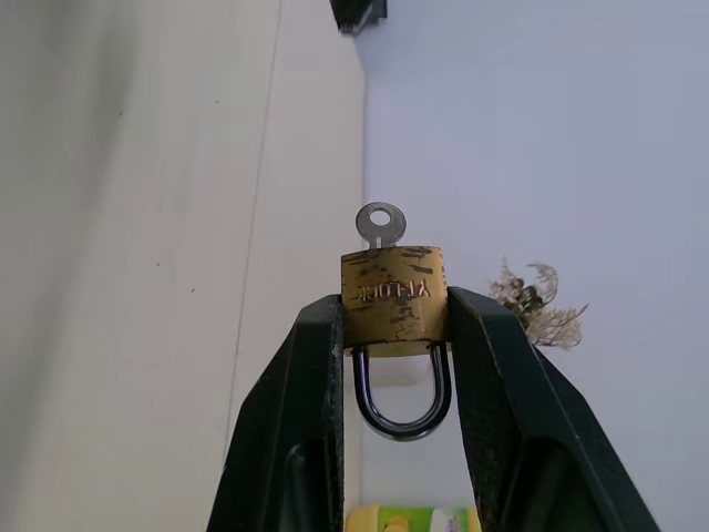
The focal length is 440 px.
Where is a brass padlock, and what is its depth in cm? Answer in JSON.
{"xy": [394, 293], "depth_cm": 9.4}
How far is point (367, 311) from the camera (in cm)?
9.4
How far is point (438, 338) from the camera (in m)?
0.092
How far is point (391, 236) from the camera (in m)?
0.111
